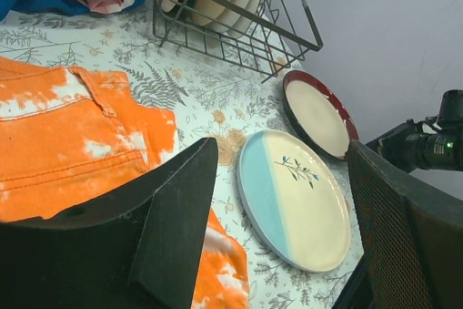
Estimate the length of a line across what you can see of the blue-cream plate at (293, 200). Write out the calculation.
True size ≈ 20.4 cm
Opposite edges: (259, 132), (328, 270)
Apparent size = √((328 − 259)² + (270 − 132)²) = 154 px
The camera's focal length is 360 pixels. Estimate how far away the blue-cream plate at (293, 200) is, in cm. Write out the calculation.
Distance = focal length × true size / apparent size = 360 × 20.4 / 154 = 47.7 cm
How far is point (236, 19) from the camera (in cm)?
50.3
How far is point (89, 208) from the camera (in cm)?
7.8
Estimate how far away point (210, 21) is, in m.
0.509
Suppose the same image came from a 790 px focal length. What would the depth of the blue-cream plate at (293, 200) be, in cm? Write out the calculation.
Distance = focal length × true size / apparent size = 790 × 20.4 / 154 = 104.6 cm
